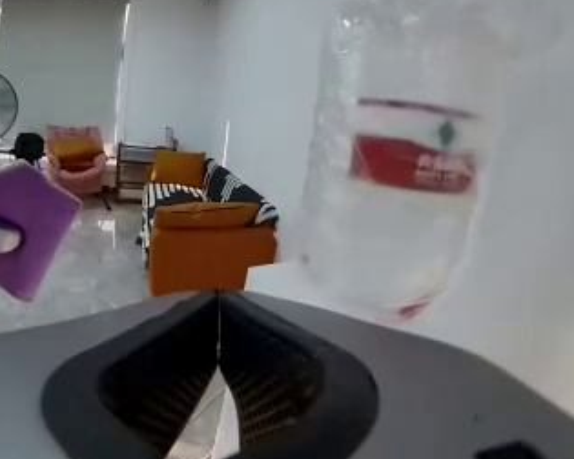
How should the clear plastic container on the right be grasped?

Gently, around its sides

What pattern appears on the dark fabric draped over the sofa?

The fabric has a black and white striped pattern.

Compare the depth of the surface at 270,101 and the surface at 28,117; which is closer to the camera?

The surface at 270,101 is in front.

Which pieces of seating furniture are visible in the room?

A sofa and an armchair

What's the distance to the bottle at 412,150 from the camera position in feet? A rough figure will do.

I'd say 1 ft.

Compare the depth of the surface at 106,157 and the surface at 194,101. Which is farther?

The farther one is the surface at 194,101.

